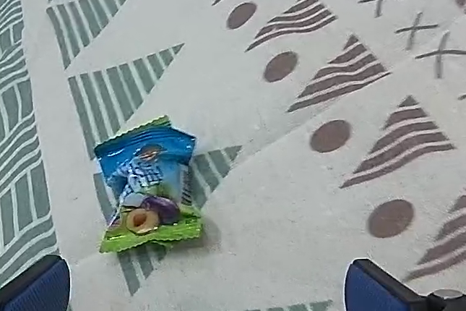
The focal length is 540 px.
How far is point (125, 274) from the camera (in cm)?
22.9
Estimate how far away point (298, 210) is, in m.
0.21
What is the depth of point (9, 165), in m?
0.31
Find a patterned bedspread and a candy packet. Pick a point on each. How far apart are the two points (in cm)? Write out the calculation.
Patterned bedspread: pixel (444, 3), depth ≈ 22.6 cm
Candy packet: pixel (144, 163), depth ≈ 22.5 cm
Difference in the image plane ≈ 15.4 cm
Depth difference = 22.6 − 22.5 = 0.1 cm
Distance = √(difference in the image plane² + depth difference²) = √(15.4² + 0.1²) = 15.4 cm
